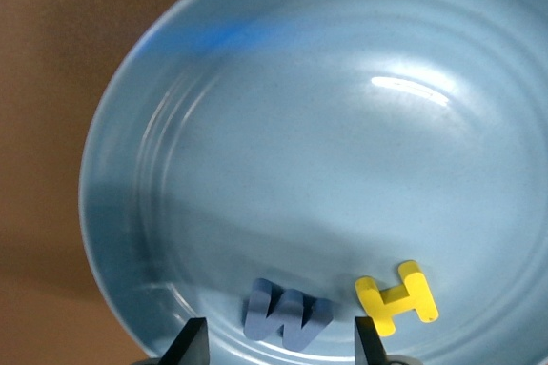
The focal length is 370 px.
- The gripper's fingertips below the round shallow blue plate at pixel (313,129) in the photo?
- Yes
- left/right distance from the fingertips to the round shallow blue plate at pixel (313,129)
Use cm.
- Right: 1.3 centimetres
